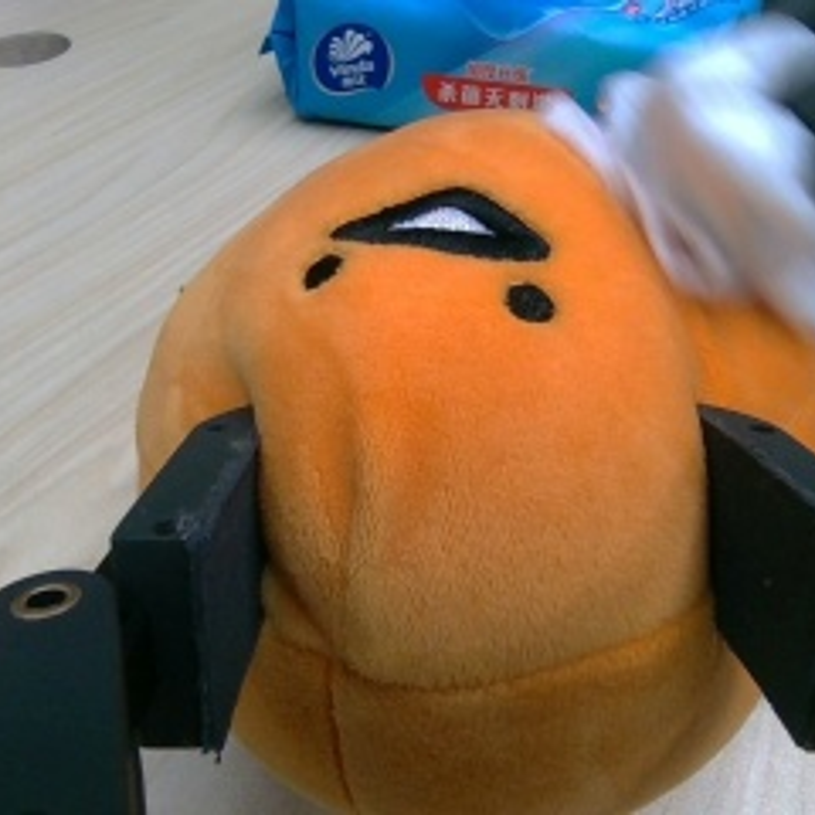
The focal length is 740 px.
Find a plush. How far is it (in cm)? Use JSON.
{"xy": [460, 344], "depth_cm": 8.3}
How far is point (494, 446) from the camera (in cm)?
7.8
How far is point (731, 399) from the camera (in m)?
0.098
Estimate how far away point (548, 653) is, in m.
0.076
